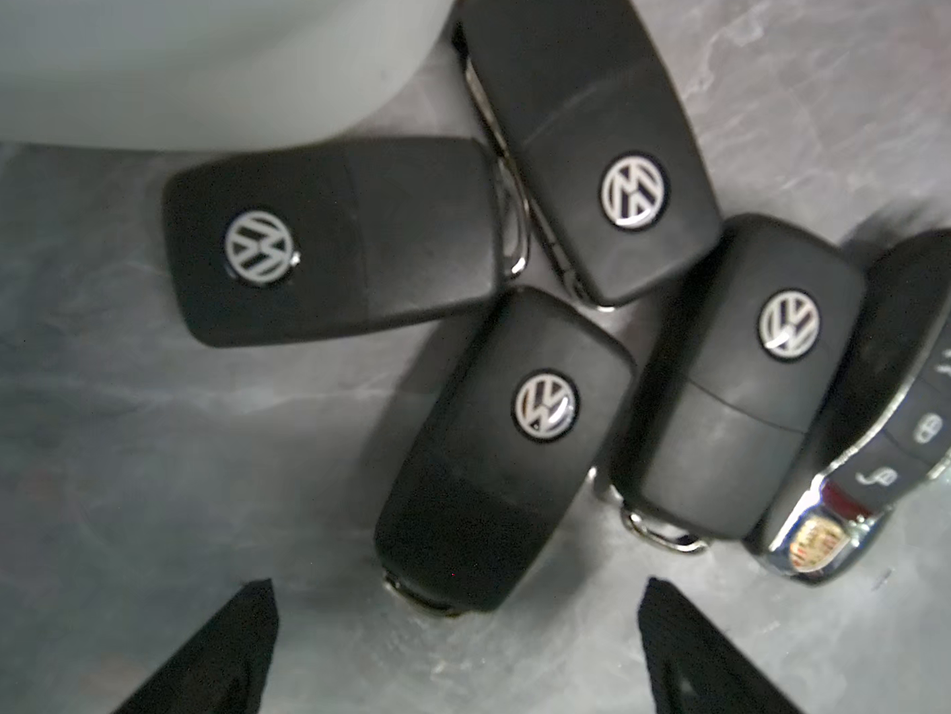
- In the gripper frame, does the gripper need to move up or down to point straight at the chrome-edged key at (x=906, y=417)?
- up
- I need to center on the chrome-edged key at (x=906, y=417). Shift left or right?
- right
